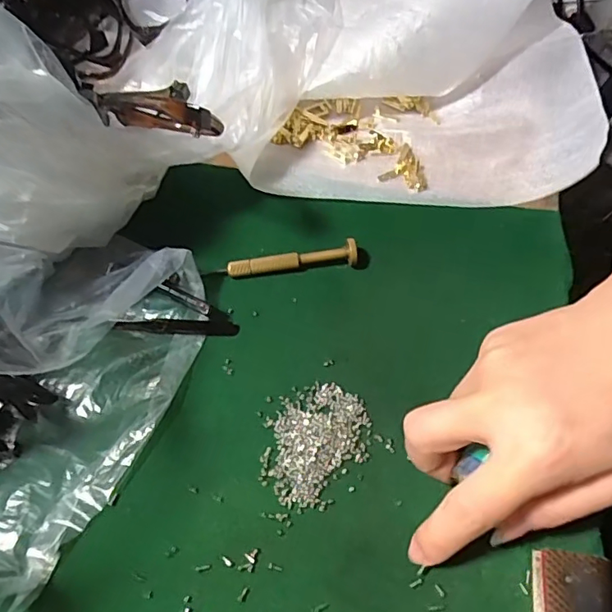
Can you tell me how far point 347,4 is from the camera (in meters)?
0.365

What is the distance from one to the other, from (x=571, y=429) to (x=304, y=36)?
27.9cm

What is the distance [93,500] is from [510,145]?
321 millimetres

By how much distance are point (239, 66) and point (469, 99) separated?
0.160 m

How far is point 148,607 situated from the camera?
21.8 centimetres

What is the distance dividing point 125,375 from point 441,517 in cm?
16.7

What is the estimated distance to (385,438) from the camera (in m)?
0.255

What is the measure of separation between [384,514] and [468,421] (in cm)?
6.5

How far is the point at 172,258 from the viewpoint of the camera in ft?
0.900

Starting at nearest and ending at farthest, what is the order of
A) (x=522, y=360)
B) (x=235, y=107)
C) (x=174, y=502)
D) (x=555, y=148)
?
(x=522, y=360) < (x=174, y=502) < (x=235, y=107) < (x=555, y=148)

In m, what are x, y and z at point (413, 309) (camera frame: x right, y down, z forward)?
(0.060, 0.002, 0.295)

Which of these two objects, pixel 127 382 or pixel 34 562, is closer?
pixel 34 562

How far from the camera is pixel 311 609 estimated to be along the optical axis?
0.218 m

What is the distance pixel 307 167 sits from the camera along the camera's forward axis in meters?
0.344

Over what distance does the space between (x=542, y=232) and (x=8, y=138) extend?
29.3 cm

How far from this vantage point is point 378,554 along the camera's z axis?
9.04 inches

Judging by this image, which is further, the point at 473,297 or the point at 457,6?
the point at 457,6

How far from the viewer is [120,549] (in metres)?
0.229

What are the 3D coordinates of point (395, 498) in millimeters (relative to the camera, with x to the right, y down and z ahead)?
(41, 89, 241)

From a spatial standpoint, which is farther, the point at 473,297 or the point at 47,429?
the point at 473,297

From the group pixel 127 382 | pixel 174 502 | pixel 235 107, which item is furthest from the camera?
pixel 235 107

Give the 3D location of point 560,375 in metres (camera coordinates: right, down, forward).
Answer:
(0.096, 0.026, 0.196)

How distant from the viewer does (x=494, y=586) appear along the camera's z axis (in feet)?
0.731
